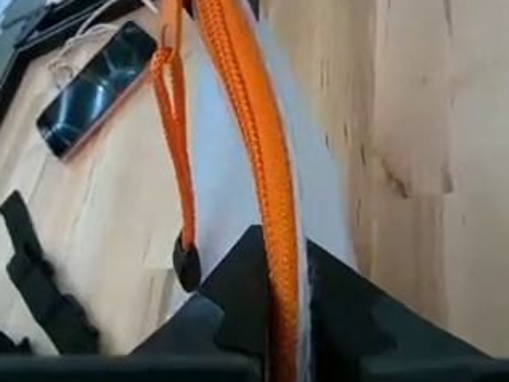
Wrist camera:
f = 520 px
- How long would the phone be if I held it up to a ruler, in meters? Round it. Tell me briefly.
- In the real world, the longest dimension of the phone is about 0.15 m.
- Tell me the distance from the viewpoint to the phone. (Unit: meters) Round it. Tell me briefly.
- Seen from the camera, the phone lies at a depth of 0.51 m.
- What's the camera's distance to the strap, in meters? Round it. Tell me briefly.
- From the viewpoint of this photo, the strap is 0.41 m away.
